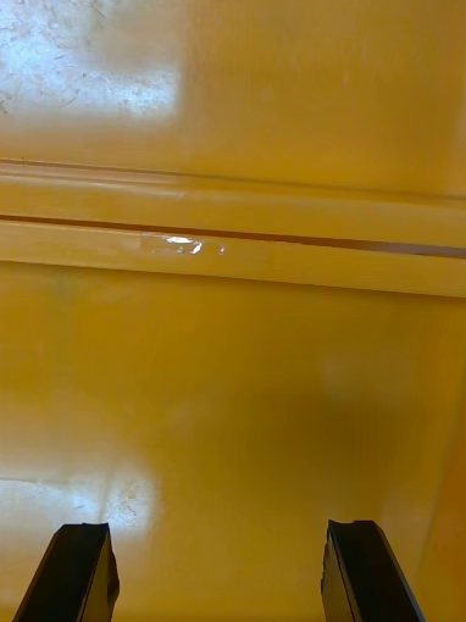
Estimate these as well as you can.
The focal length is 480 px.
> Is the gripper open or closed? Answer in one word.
Open
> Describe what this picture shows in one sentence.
Two dark gripper fingers stand apart in front of a glossy orange-yellow surface with a horizontal ridged seam and a small chipped or shiny patch.
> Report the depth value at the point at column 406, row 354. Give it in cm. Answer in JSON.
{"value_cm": 26.3}
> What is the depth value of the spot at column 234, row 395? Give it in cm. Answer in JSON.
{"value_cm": 26.3}
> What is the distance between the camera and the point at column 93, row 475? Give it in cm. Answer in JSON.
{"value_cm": 27.0}
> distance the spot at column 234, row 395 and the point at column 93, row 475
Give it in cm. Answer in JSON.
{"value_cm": 9.3}
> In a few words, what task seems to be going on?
Unclear, perhaps opening a drawer or door
